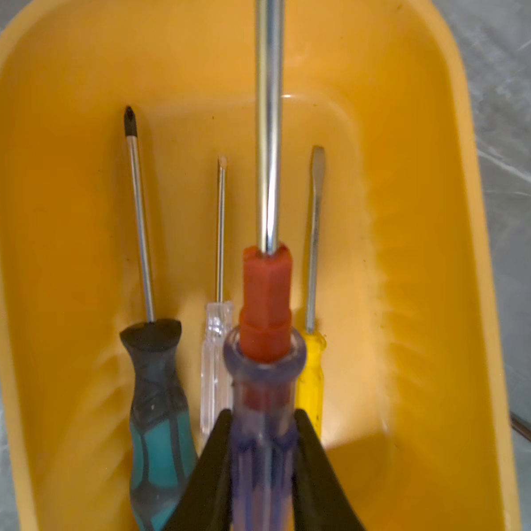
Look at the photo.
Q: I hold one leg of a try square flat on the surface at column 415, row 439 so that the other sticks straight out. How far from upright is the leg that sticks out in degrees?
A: about 76°
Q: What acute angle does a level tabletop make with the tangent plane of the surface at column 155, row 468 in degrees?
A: about 8°
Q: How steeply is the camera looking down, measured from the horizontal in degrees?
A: about 86°
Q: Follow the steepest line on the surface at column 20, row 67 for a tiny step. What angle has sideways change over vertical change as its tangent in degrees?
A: about 15°
